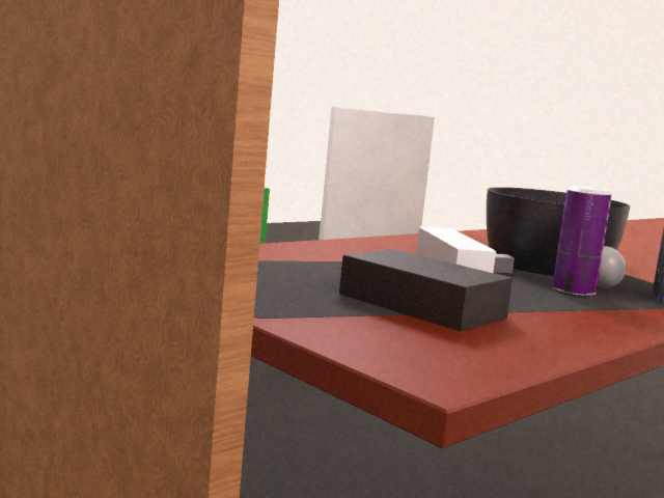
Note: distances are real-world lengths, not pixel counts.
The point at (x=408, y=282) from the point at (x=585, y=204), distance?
0.286 meters
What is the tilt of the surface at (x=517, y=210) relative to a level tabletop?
86 degrees
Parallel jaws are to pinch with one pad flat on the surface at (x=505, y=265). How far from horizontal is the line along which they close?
0 degrees
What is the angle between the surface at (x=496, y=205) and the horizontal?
86 degrees
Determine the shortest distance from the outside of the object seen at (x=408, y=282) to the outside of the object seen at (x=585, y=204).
0.176 meters
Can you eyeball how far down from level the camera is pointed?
10 degrees
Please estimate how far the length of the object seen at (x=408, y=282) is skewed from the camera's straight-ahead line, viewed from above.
49 degrees
